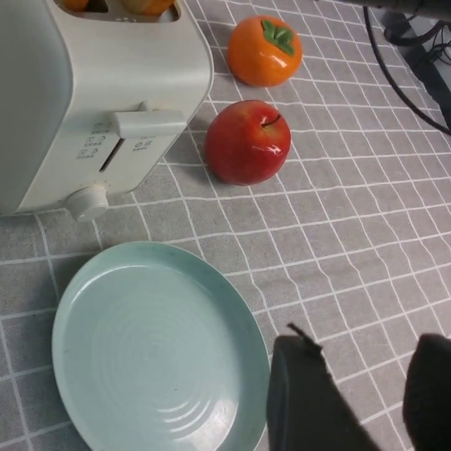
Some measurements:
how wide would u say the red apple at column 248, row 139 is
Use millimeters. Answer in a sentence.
The width of the red apple at column 248, row 139 is 80 millimeters.
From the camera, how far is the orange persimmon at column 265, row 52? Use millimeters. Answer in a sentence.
The estimated depth of the orange persimmon at column 265, row 52 from the camera is 612 millimeters.
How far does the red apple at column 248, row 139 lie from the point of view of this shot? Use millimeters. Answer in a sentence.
Seen from the camera, the red apple at column 248, row 139 lies at a depth of 513 millimeters.
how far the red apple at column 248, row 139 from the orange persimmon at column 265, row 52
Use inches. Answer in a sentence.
The real-world distance between the red apple at column 248, row 139 and the orange persimmon at column 265, row 52 is approximately 6.0 inches.
